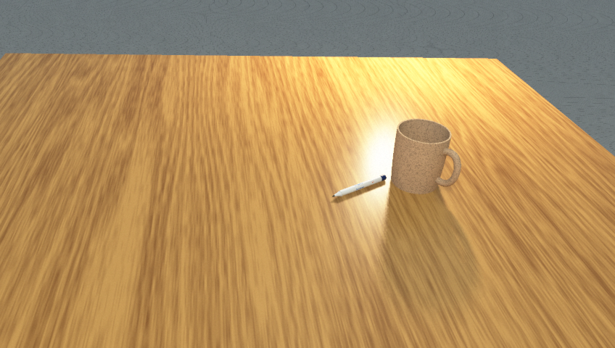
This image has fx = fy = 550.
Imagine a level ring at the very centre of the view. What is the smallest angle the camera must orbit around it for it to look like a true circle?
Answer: Approximately 58 degrees
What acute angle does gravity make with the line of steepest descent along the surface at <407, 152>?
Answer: Approximately 1 degree
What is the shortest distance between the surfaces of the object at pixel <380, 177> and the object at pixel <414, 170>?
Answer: Approximately 0.8 centimetres
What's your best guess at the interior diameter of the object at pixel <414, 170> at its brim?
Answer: Approximately 7.3 centimetres
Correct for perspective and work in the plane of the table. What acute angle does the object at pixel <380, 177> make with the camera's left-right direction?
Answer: Approximately 36 degrees
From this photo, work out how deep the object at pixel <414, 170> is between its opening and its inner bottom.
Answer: Approximately 8.4 centimetres
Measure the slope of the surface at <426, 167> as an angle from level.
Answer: Approximately 88 degrees
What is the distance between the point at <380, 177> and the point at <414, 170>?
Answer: Approximately 5.9 centimetres
